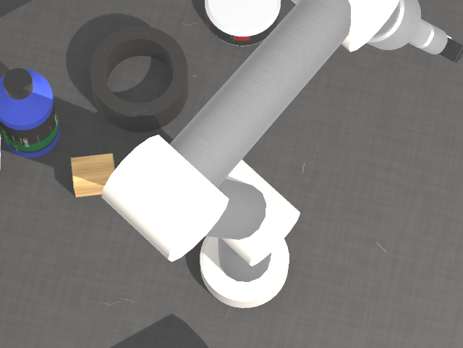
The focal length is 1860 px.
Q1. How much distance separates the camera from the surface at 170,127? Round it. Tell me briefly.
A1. Approximately 7 feet.

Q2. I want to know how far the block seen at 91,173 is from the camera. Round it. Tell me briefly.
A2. Close to 7 feet.

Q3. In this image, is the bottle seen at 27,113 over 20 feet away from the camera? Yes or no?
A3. No.

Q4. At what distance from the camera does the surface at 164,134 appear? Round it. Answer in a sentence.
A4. The camera is 7 feet from the surface at 164,134.

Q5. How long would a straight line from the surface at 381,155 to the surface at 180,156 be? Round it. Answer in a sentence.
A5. It comes to 2 feet.

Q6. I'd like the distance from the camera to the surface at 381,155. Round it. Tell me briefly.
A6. About 7 feet.

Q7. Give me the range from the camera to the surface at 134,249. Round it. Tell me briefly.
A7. About 7 feet.

